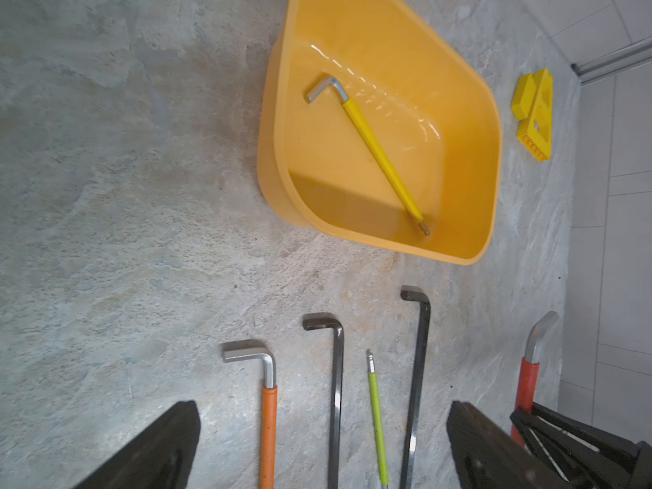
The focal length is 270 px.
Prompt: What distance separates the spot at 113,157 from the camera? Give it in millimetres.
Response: 161

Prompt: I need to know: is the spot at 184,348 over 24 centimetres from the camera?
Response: No.

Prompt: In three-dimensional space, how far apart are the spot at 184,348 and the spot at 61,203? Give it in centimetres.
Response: 10.5

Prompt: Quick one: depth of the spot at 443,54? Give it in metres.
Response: 0.232

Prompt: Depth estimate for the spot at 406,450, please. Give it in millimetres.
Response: 303

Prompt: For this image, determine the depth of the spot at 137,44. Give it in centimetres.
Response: 16.9

